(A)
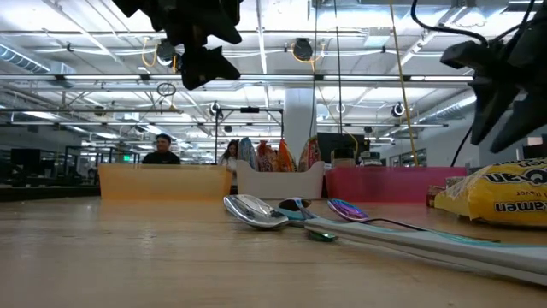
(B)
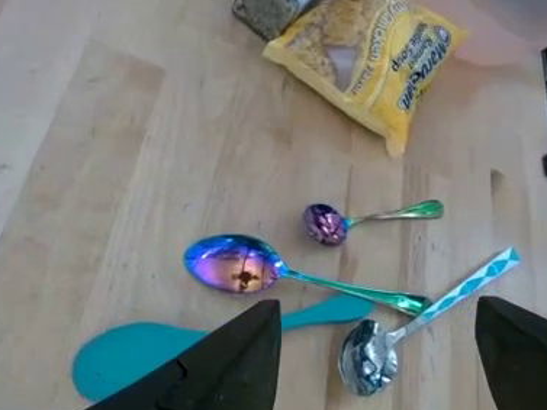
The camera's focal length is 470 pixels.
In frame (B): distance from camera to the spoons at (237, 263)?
Roughly 27.1 cm
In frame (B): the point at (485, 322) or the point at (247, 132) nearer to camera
The point at (485, 322)
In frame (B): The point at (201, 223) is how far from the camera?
Roughly 28.8 cm
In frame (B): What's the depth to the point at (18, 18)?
Roughly 30.0 cm
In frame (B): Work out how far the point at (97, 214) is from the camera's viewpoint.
Roughly 26.9 cm
